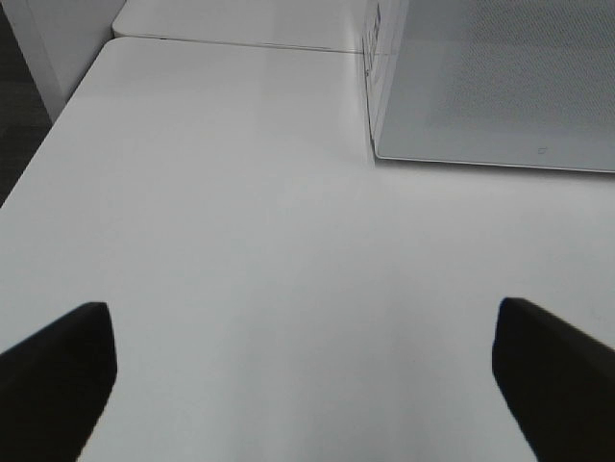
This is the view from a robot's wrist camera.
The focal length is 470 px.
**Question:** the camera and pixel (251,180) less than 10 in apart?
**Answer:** no

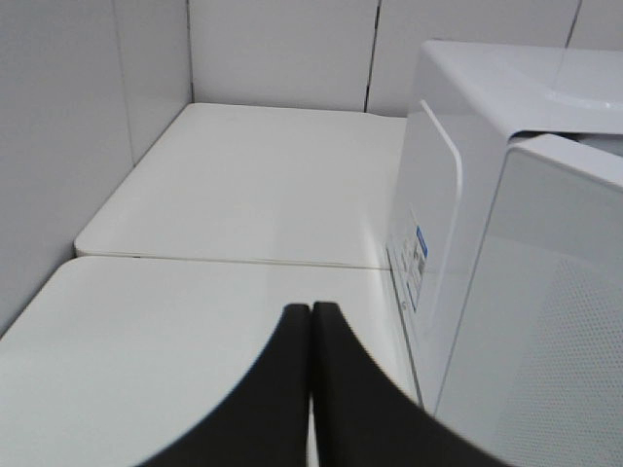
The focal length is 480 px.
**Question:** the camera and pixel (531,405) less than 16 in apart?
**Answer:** yes

